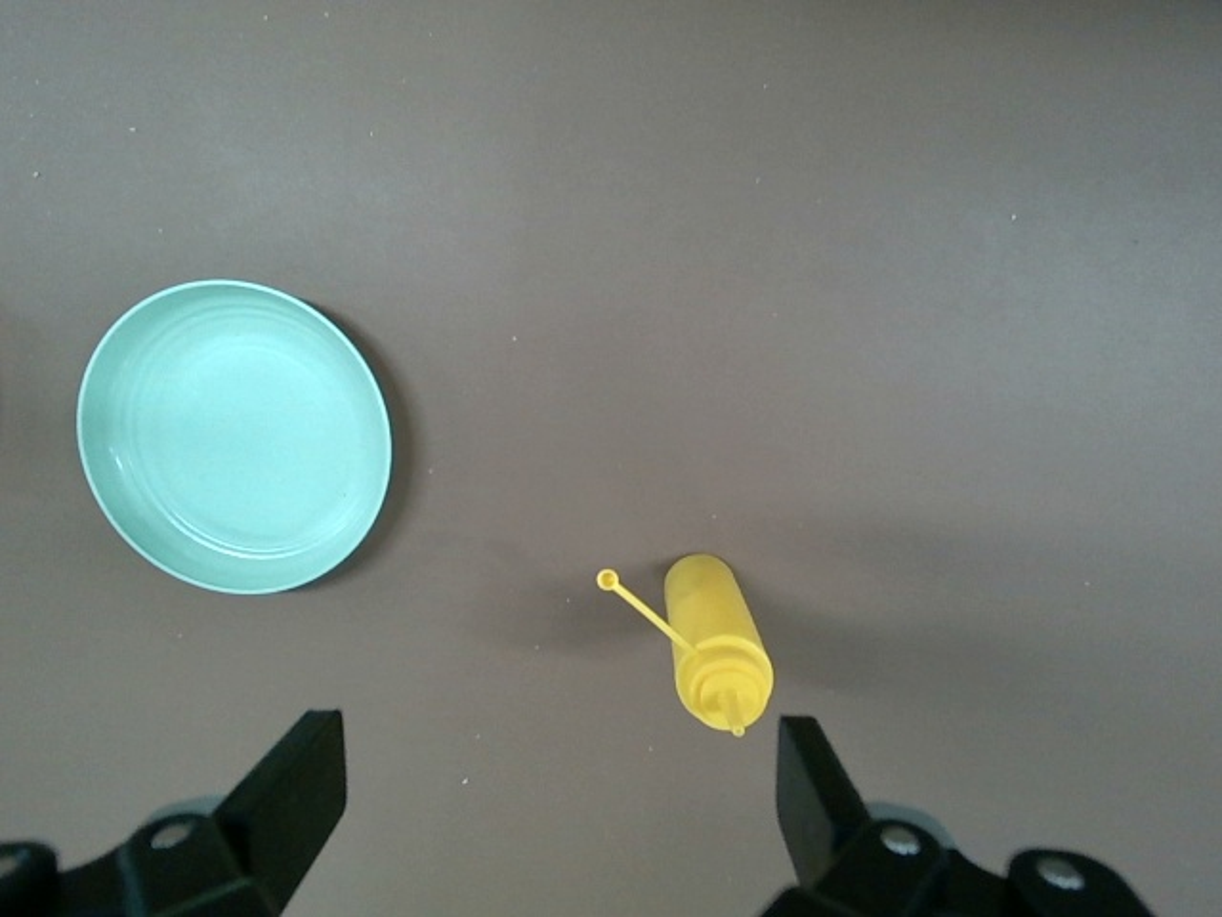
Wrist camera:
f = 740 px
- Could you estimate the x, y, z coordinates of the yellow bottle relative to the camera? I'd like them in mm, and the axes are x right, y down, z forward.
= [50, 97, 344]
